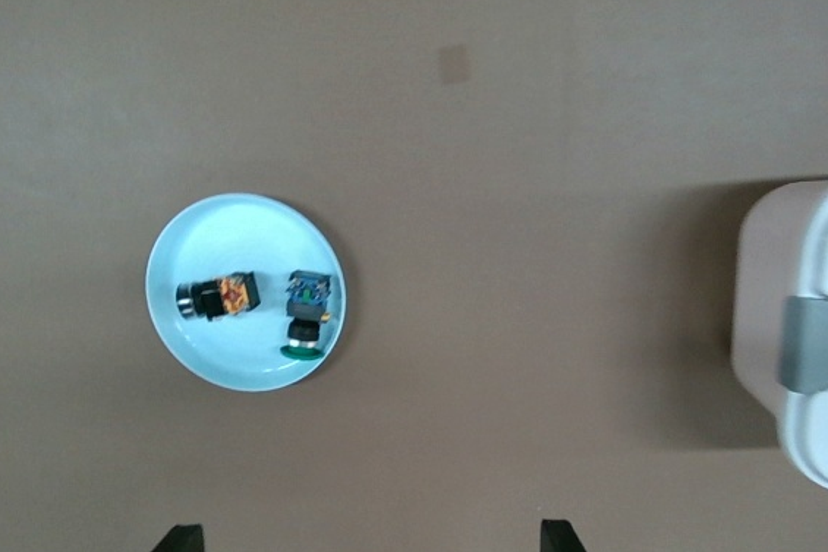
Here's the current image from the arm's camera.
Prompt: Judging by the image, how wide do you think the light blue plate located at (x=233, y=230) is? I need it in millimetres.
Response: about 182 mm

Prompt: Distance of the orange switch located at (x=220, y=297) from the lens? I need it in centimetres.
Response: about 50.8 cm

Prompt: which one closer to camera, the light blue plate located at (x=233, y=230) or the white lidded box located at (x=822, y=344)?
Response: the white lidded box

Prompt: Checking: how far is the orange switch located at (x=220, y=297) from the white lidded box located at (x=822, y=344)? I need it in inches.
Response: about 18.2 in

